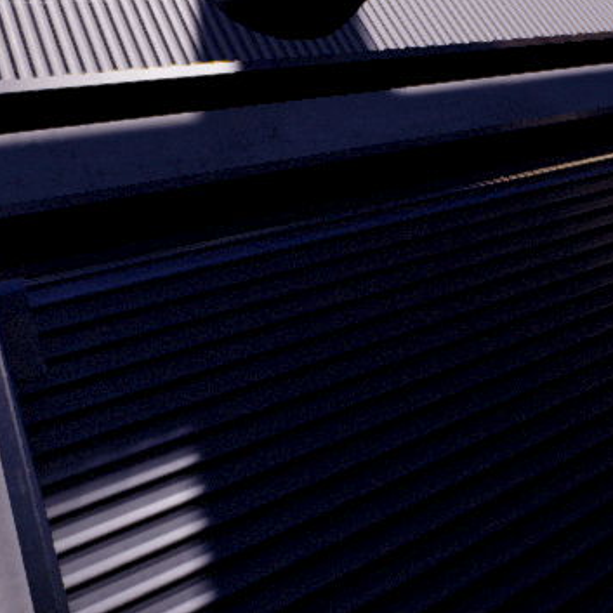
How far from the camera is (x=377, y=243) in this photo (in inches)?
133

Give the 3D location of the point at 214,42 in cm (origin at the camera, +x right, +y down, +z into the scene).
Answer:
(-56, -160, 332)

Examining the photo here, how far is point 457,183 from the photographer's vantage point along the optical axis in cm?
395

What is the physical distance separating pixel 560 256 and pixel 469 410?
55.9 inches

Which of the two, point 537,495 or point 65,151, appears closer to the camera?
point 65,151

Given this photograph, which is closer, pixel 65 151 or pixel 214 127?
pixel 65 151

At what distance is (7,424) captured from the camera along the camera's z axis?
204 centimetres

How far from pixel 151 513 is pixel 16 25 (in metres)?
2.64

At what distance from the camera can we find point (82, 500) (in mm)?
2311

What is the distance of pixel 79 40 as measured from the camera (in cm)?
301

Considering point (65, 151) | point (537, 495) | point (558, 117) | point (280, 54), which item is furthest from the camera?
point (558, 117)

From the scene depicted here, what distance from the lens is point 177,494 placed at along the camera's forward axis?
243 centimetres

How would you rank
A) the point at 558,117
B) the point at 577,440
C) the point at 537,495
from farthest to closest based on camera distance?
the point at 558,117 > the point at 577,440 > the point at 537,495

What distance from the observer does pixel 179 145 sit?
290 cm

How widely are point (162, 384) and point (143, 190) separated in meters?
0.94

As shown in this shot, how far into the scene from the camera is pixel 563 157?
4.42m

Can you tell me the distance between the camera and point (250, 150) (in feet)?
9.93

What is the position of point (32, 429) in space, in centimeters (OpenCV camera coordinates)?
(-119, 53, 237)

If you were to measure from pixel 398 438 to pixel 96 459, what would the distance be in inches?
57.2

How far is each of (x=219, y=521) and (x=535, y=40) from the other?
145 inches

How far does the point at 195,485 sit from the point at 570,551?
1910 millimetres

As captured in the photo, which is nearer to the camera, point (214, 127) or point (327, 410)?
point (327, 410)

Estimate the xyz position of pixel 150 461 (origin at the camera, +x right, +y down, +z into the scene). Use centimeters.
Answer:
(-70, 68, 246)
